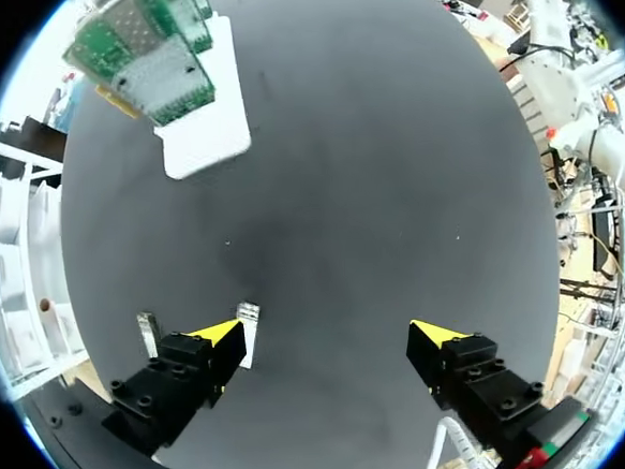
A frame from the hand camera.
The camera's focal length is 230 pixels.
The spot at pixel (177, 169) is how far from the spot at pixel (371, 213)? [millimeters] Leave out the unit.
171

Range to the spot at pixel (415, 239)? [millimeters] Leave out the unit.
169

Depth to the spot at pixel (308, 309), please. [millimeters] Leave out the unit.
167

